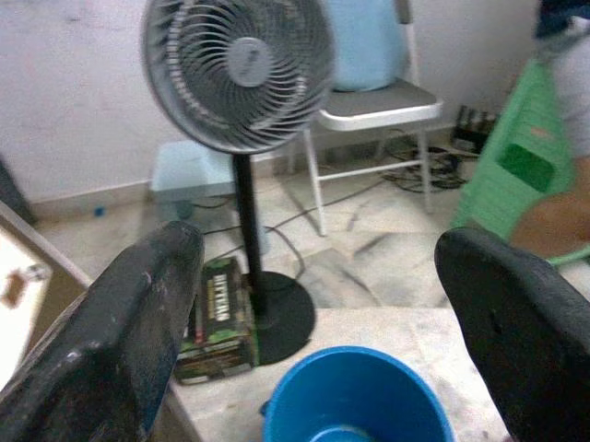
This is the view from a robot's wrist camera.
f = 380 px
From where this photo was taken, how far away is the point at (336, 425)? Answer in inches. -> I'd estimate 29.6 inches.
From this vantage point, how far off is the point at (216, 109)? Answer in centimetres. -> Close to 51.5 centimetres.
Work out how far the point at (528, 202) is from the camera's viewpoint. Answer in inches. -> Approximately 37.5 inches.
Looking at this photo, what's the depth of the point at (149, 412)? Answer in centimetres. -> 7.1 centimetres or so.
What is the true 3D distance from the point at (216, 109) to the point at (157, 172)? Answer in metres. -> It's about 0.588 metres.
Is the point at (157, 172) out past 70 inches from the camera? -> no
